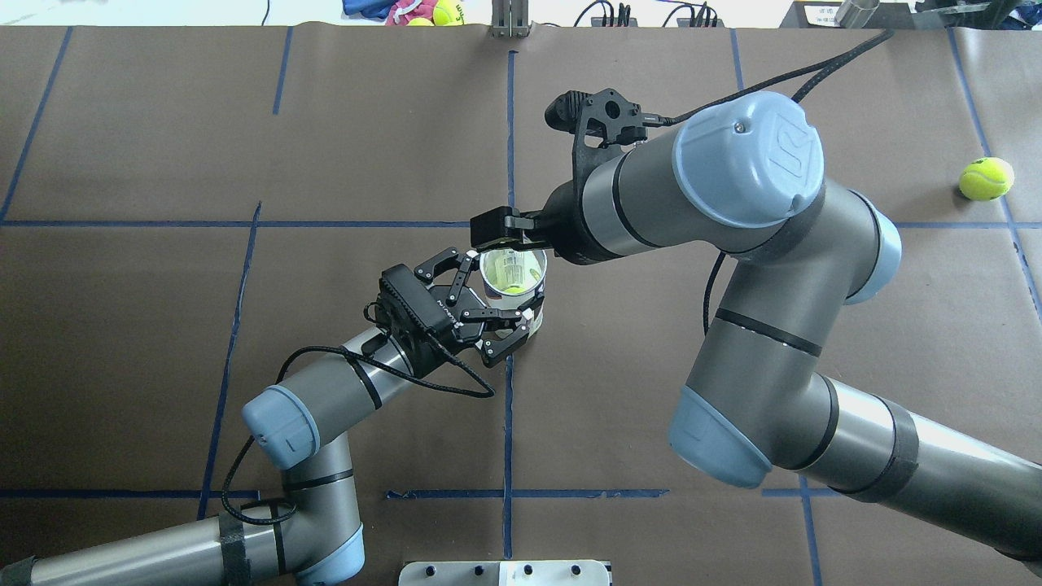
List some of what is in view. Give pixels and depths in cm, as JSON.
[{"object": "pink cloth", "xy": [401, 12], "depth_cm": 116.0}, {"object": "aluminium frame post", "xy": [510, 18], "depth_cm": 99.1}, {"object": "small metal cylinder", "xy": [854, 13], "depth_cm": 107.9}, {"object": "tennis balls beside cloth", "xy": [445, 12], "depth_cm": 111.6}, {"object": "blue cloth", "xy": [378, 10], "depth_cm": 118.0}]
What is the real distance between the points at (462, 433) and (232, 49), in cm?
80.2
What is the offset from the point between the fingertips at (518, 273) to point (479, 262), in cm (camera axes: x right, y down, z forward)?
-4.4, -1.1, -3.0
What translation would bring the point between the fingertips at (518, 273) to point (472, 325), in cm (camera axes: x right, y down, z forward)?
-5.0, 5.9, -5.8
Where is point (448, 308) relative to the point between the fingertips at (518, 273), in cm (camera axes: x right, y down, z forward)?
-7.8, 4.1, -5.3
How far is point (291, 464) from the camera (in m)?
0.538
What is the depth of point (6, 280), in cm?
85.4
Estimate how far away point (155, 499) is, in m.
0.743
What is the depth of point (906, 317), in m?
0.851
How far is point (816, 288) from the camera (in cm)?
37.4
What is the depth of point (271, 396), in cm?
52.7
